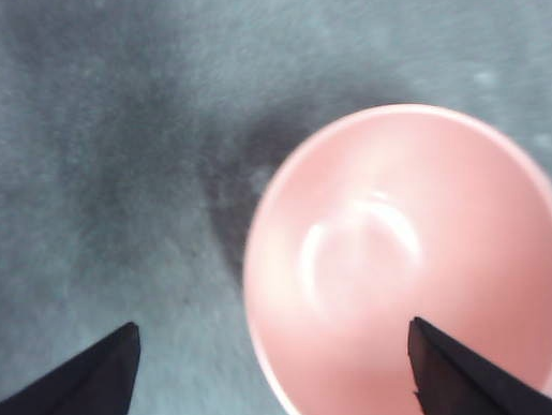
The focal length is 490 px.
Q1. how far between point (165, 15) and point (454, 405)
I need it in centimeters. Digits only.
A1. 19

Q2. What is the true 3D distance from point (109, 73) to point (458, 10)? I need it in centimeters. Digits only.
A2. 17

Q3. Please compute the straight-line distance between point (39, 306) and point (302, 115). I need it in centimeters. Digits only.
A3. 13

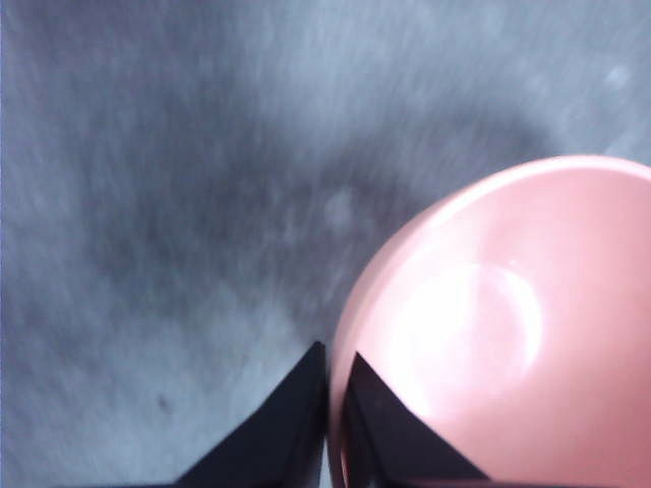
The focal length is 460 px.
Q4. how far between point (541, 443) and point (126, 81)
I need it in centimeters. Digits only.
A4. 18

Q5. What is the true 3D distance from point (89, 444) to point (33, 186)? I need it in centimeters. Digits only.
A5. 8

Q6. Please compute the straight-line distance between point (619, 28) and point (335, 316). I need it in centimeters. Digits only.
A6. 16

